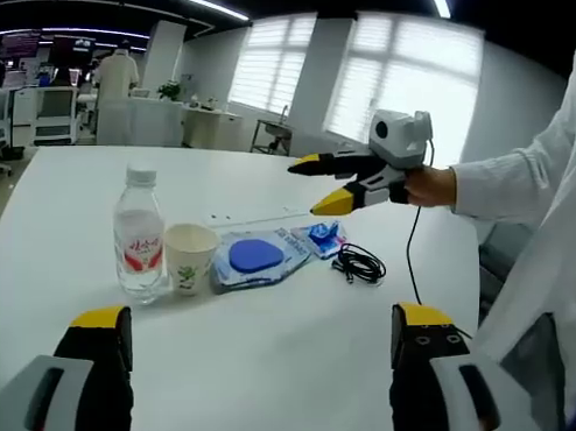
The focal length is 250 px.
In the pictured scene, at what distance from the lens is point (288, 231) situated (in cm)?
57.8

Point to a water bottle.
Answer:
(138, 234)

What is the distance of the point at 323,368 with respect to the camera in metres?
0.266

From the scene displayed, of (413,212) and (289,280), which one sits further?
(413,212)

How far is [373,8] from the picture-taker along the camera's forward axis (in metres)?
2.213

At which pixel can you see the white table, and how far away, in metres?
(266, 379), 0.233 metres

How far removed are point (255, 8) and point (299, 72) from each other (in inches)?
79.28

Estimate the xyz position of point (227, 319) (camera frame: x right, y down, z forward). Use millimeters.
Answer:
(-76, 138, 296)

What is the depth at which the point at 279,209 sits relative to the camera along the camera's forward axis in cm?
68.5

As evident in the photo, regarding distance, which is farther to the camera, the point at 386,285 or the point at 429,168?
the point at 386,285

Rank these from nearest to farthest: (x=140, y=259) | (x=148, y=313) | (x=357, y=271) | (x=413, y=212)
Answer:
1. (x=140, y=259)
2. (x=148, y=313)
3. (x=357, y=271)
4. (x=413, y=212)

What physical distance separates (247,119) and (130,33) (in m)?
4.275

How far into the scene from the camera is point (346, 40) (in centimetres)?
254.4

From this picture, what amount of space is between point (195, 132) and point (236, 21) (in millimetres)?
2700

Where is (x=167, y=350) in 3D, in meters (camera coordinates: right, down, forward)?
(-0.129, 0.154, 0.221)

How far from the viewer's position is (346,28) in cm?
250.4

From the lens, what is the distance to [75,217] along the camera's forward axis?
33.7 centimetres

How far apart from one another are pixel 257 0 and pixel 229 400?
196.59 inches

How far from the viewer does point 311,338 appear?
0.310 meters
